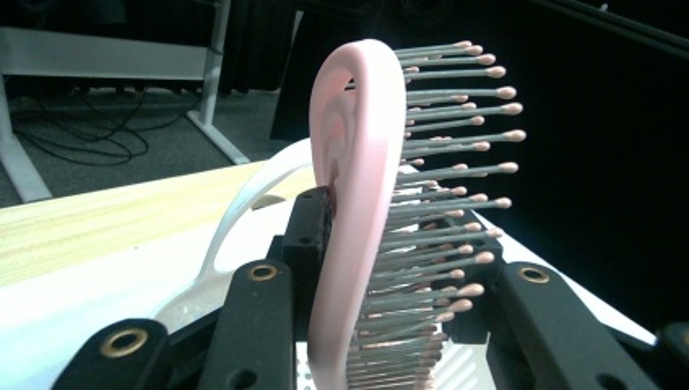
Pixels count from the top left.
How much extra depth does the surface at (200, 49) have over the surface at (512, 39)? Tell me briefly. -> Something like 0.47 metres.
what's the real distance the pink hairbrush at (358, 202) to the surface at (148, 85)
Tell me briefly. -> About 2.09 metres.
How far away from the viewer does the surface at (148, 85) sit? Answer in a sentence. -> It's 1.80 metres away.
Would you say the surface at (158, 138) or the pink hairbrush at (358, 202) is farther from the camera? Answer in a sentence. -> The surface at (158, 138) is the farther one.
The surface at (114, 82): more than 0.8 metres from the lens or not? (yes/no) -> yes
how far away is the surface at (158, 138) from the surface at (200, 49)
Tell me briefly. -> Roughly 0.43 metres in a straight line.
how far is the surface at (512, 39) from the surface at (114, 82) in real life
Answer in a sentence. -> It comes to 1.73 metres.
